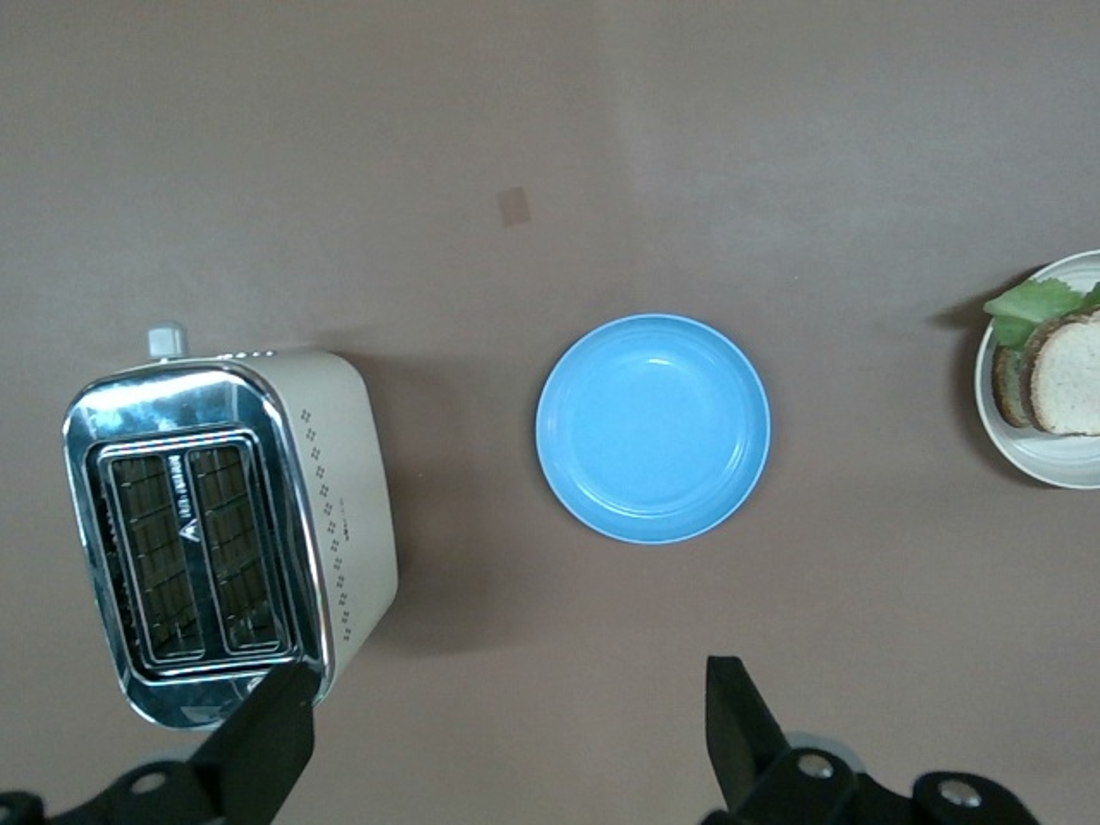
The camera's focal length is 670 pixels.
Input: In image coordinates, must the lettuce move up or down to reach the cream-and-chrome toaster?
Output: down
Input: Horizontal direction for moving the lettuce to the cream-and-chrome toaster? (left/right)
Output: left
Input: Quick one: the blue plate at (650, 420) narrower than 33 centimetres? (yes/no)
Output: yes
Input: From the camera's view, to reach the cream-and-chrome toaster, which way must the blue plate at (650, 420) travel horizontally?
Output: left
